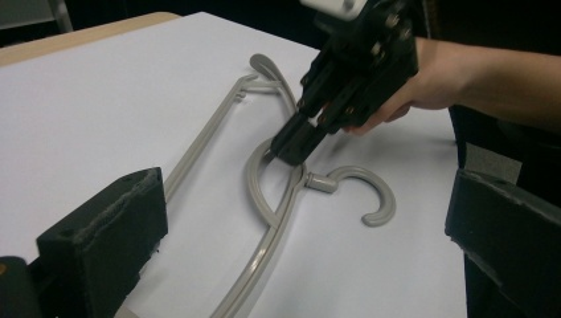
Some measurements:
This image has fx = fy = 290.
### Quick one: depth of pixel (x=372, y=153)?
319 mm

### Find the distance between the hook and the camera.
260 mm

